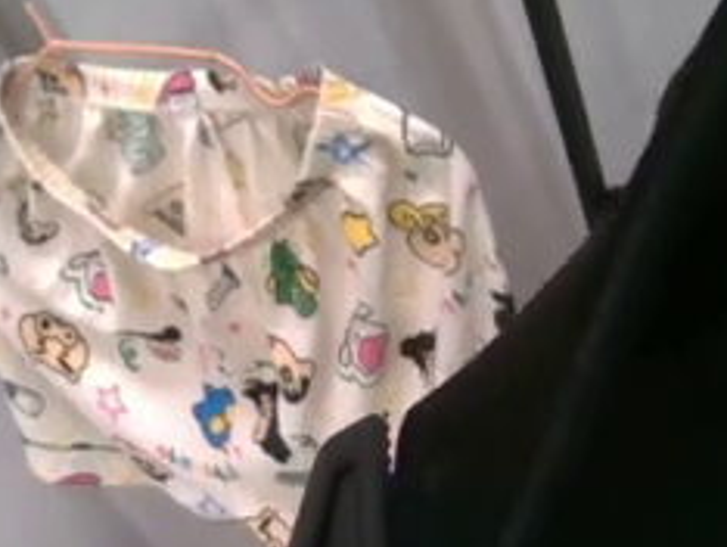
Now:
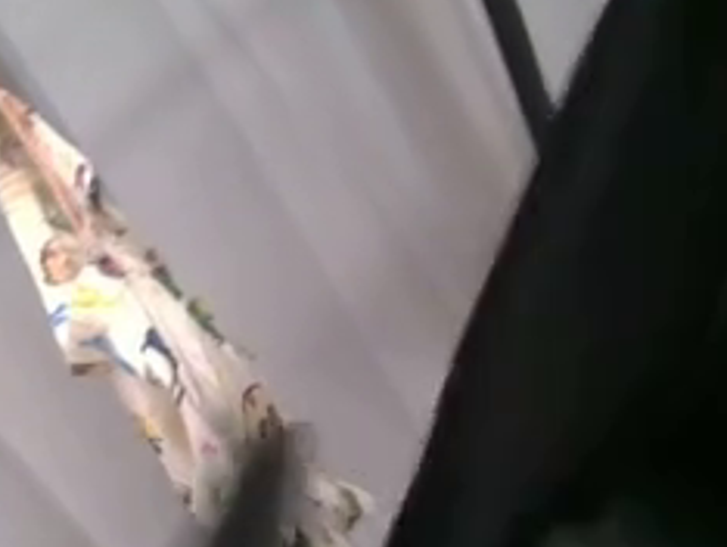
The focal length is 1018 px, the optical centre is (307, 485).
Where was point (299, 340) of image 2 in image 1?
hidden
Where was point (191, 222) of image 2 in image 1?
hidden
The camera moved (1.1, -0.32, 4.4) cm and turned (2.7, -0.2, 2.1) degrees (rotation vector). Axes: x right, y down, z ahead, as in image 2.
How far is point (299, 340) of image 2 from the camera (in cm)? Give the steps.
Same point in image 1: hidden, so can't triangulate
Depth by eye: about 108.9 cm
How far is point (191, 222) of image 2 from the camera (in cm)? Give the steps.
Same point in image 1: hidden, so can't triangulate
Depth by eye: about 98.6 cm
